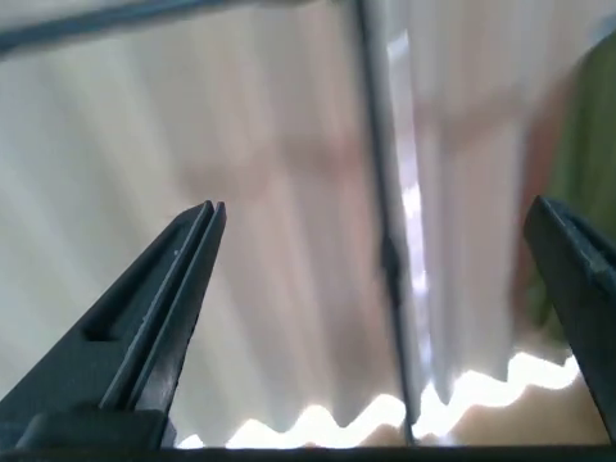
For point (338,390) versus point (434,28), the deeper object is point (338,390).
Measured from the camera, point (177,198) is seventy-five centimetres away.
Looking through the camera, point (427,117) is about sixty-seven centimetres away.
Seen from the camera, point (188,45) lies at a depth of sixty-one centimetres.
